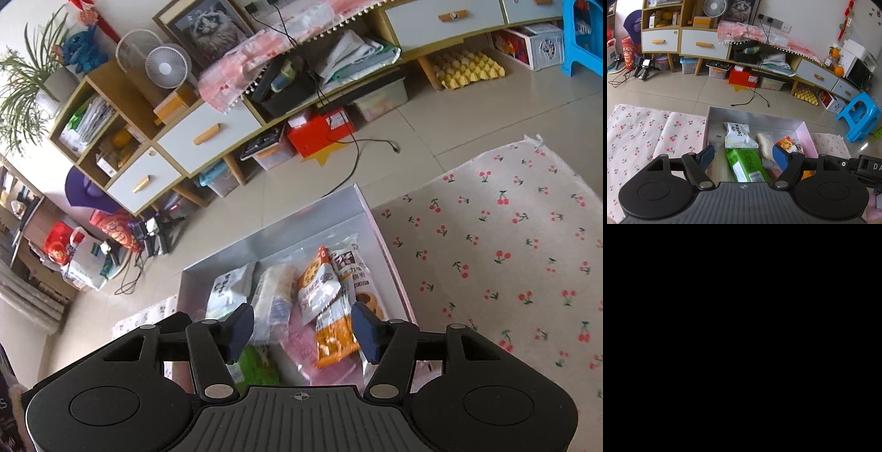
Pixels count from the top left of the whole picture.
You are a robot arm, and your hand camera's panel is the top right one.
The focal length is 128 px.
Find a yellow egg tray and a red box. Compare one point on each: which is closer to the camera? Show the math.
Yellow egg tray: pixel (806, 95), depth ≈ 116.8 cm
Red box: pixel (743, 76), depth ≈ 97.4 cm
Comparison: 97.4 < 116.8
Answer: red box
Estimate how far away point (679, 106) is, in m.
0.73
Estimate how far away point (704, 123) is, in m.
0.29
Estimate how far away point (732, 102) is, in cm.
87.1
